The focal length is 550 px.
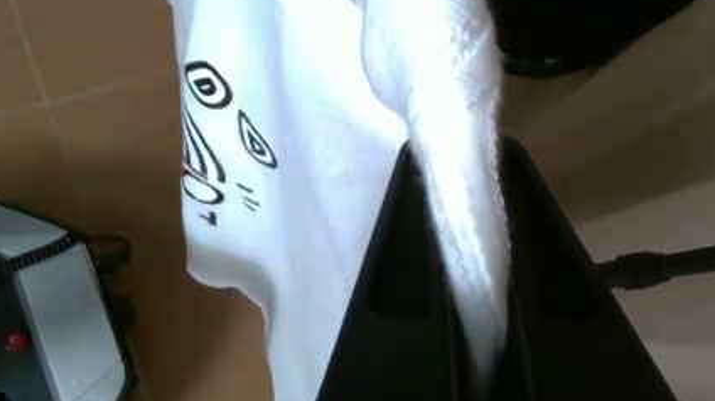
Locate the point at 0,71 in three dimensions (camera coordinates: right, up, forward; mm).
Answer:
(-677, 249, 1100)

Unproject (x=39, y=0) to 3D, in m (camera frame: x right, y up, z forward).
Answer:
(-0.638, 0.406, 1.147)

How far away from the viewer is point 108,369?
845 millimetres

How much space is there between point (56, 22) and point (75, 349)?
684 mm

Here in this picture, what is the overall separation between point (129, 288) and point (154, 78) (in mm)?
434

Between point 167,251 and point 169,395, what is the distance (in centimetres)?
26.6

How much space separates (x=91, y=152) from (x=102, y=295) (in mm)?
370

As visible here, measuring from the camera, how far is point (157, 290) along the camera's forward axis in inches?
43.17

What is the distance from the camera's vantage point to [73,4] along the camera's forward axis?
116.3 centimetres

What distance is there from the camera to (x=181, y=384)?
1.071m

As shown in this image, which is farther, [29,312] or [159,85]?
[159,85]

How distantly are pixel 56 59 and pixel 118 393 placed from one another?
68.2cm

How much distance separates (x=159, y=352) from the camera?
1.074m

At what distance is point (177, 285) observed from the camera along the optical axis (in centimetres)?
110.7

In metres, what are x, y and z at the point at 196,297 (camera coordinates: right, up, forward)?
(-0.308, -0.187, 1.110)

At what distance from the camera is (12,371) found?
827mm

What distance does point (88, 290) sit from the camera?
0.863 metres

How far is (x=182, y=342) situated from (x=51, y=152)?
1.448ft

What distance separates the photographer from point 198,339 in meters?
1.097
